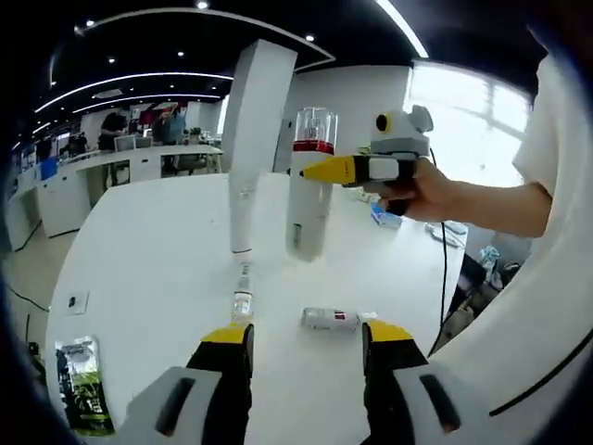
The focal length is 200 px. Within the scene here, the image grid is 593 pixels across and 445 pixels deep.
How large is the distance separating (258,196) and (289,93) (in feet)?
11.778

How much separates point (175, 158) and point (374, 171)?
11.018 feet

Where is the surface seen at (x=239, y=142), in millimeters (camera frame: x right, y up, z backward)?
(-911, 1288, -2387)

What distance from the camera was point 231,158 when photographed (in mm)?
2480

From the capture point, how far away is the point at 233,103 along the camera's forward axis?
224.9 cm

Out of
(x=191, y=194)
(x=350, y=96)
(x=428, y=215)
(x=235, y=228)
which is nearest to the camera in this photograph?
(x=428, y=215)

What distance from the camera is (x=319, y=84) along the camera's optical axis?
2666 mm

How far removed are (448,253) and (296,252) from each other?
735 millimetres

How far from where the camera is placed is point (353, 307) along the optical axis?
32.8 cm

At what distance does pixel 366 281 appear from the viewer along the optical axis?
0.403m

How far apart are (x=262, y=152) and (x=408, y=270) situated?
8.987ft

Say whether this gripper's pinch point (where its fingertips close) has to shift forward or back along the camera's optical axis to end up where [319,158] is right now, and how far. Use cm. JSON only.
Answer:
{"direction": "forward", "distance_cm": 6.0}

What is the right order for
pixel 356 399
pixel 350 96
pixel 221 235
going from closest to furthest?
pixel 356 399
pixel 221 235
pixel 350 96

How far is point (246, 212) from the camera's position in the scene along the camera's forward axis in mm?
325

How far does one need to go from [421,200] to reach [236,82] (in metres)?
3.164

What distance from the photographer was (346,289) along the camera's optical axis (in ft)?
1.215

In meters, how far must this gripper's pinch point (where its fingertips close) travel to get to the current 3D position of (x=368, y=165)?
0.147

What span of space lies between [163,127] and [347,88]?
3580mm

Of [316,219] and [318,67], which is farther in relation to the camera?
[318,67]

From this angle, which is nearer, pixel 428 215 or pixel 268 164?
pixel 428 215

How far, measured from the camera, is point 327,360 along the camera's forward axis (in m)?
0.227

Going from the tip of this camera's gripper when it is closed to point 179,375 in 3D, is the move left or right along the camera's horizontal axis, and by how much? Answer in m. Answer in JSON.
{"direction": "left", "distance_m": 0.044}

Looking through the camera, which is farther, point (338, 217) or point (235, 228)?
point (338, 217)

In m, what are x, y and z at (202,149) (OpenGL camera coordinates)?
(-1.355, 1.128, -2.145)

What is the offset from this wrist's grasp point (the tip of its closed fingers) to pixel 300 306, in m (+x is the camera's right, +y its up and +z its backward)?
(-0.005, -0.068, -0.187)

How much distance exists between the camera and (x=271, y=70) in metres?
2.010

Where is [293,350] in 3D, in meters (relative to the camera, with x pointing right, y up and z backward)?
(-0.016, -0.157, -0.233)
